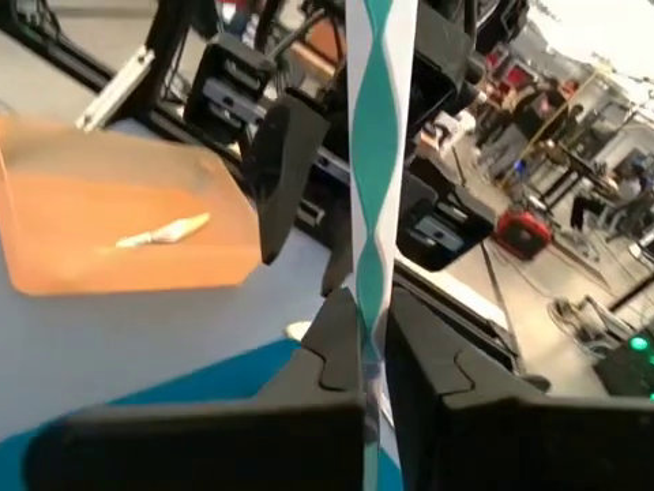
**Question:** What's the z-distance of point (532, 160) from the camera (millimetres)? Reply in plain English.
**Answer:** The depth of point (532, 160) is 5049 millimetres.

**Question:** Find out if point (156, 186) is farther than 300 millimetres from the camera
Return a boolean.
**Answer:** True

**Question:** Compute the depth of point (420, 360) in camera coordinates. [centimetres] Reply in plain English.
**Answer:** In this image, the depth of point (420, 360) is roughly 6.9 centimetres.

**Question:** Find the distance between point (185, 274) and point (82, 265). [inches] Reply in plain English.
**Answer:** The estimated distance from point (82, 265) to point (185, 274) is 4.3 inches.

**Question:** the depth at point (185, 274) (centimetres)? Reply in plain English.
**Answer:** Point (185, 274) is at a depth of 46.3 centimetres.

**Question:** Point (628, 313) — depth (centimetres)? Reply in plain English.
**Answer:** Point (628, 313) appears at a camera distance of 413.7 centimetres.

